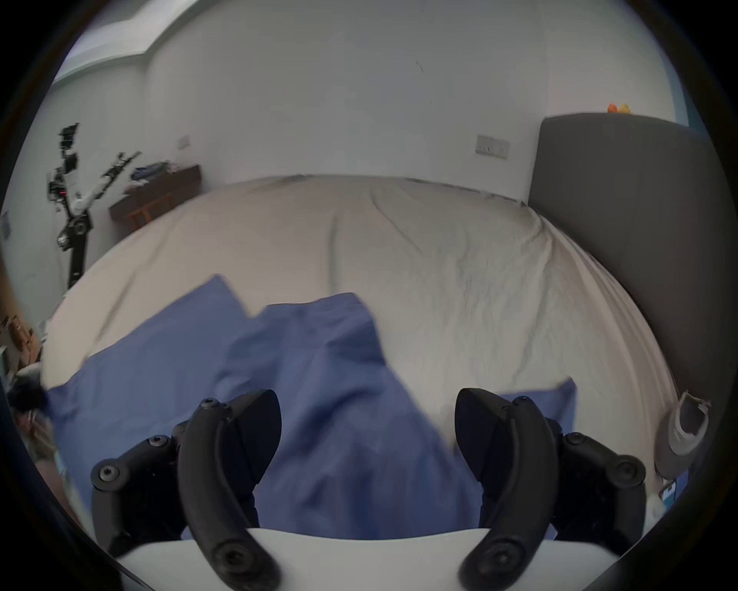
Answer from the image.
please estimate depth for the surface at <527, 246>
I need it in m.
0.445
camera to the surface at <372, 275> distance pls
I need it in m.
0.337
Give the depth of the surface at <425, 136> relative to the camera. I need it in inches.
33.8
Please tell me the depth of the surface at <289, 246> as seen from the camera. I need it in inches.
16.8
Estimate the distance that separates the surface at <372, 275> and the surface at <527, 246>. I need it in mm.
415
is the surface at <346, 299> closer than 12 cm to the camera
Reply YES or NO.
NO
